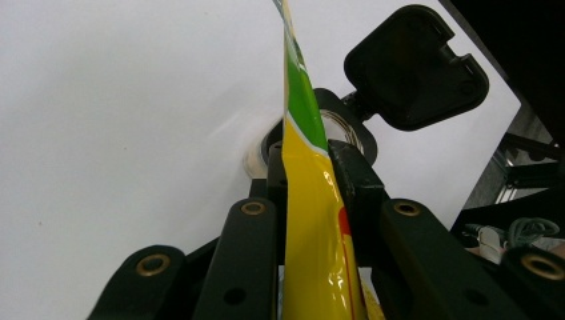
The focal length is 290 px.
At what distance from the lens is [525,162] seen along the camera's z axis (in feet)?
4.672

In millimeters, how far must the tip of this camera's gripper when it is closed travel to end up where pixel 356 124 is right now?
122

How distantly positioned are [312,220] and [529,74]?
1484mm

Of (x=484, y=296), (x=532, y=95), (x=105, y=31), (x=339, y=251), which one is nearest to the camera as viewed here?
(x=484, y=296)

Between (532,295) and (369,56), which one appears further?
(369,56)

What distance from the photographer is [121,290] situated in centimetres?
5.4

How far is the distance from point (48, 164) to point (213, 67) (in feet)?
0.509

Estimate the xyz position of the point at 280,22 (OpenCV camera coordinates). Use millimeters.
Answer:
(-2, -144, 301)

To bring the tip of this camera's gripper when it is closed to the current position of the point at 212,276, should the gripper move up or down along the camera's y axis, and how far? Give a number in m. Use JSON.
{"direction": "down", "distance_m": 0.020}

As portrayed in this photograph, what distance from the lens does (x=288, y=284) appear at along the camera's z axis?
6.7 cm

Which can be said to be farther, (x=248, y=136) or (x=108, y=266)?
(x=248, y=136)

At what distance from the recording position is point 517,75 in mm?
1180

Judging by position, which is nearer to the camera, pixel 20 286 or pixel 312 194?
pixel 312 194

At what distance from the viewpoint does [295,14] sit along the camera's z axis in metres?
0.308

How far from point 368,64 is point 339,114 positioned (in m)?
0.041

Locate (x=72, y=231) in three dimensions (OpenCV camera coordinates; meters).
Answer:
(-0.161, 0.054, 0.219)

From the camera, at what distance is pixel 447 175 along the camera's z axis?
352 millimetres

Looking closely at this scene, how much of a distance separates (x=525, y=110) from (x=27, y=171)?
176.3 cm

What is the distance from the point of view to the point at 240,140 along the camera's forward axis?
272mm

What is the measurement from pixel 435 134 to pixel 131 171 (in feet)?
1.099

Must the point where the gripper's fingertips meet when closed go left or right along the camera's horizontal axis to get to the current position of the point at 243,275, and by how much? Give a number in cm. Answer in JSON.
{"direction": "left", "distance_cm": 1.7}

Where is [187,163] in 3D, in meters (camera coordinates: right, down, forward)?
(-0.084, 0.003, 0.253)

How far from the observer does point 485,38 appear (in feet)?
3.797

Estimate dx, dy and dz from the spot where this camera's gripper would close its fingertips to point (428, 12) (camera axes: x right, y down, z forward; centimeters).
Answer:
(6.7, -7.9, 3.9)

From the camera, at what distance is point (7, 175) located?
8.27 inches

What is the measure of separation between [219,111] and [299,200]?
205mm

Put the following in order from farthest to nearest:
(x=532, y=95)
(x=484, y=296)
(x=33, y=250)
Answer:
(x=532, y=95) > (x=33, y=250) > (x=484, y=296)
